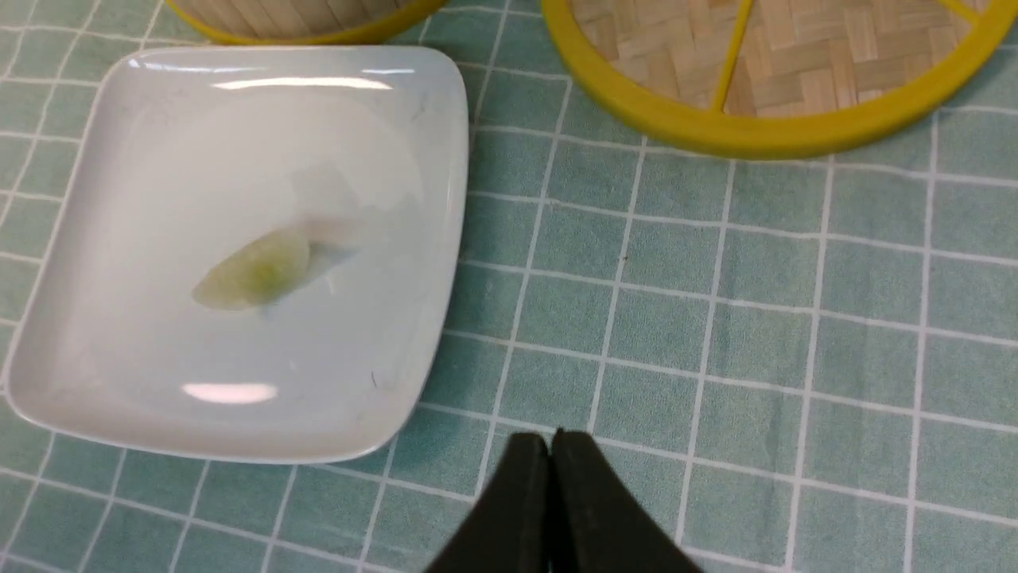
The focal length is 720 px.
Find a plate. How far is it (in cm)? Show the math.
Location: (249, 140)
Edges: (208, 457), (271, 47)
Span in the image = √((271 − 208)² + (457 − 47)²) = 415 px
Actual span ≈ 23.8 cm
Distance from the camera = focal length × actual span / span in the image = 720 × 23.8 / 415 = 41.3 cm
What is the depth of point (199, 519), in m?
0.37
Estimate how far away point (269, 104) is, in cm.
43.6
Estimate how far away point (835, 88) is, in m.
0.36
